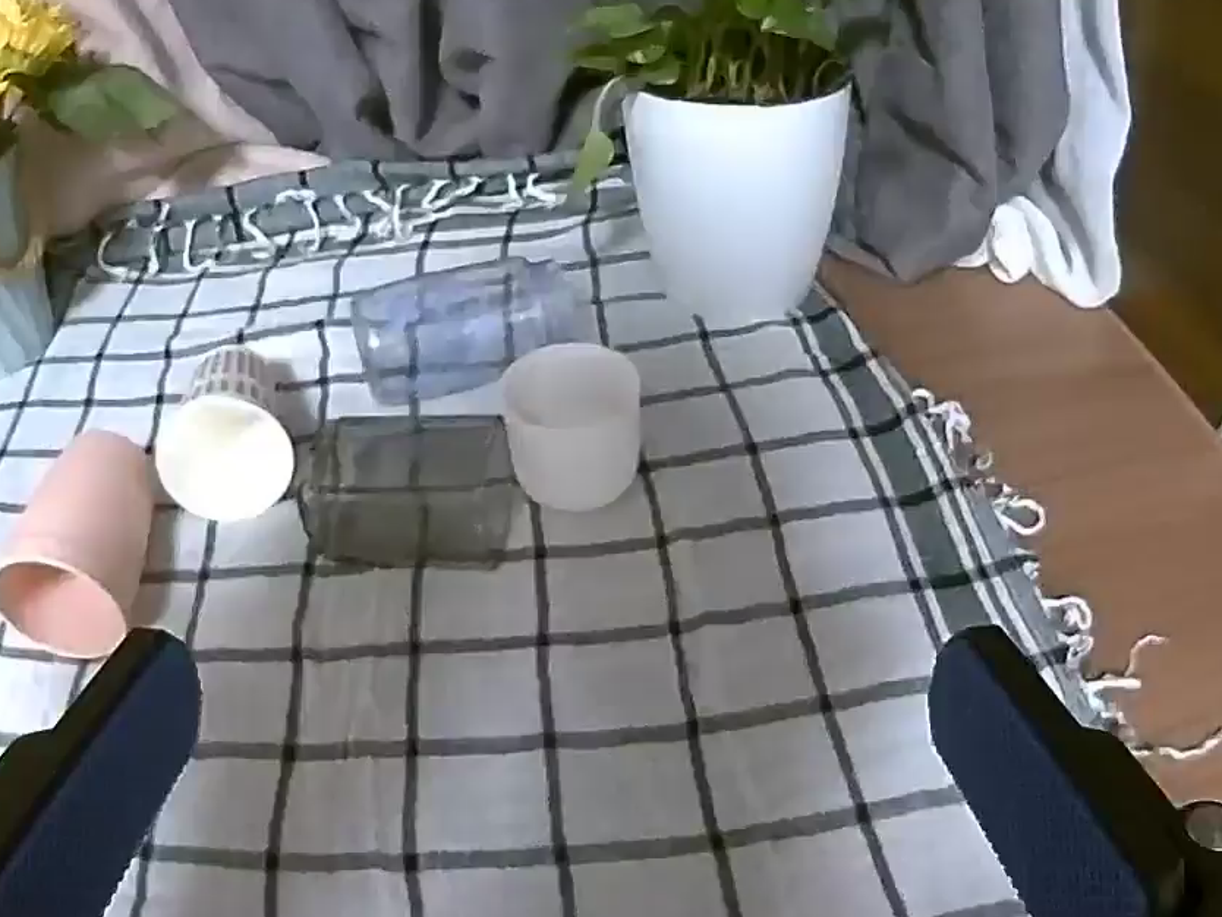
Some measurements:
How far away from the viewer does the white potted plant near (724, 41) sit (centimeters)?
roughly 51.3 cm
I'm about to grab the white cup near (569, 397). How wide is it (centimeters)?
roughly 6.4 cm
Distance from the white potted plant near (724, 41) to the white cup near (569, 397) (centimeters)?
roughly 24.4 cm
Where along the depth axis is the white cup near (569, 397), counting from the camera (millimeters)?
roughly 437 mm
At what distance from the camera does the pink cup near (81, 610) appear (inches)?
roughly 15.9 in
